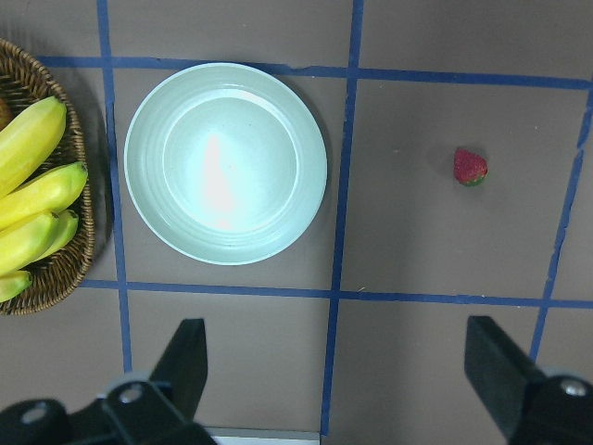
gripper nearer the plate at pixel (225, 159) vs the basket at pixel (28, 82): the plate
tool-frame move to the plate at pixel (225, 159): left by 9.7 cm; up by 4.1 cm; forward by 29.2 cm
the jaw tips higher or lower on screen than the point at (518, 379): higher
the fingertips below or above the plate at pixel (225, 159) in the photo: below
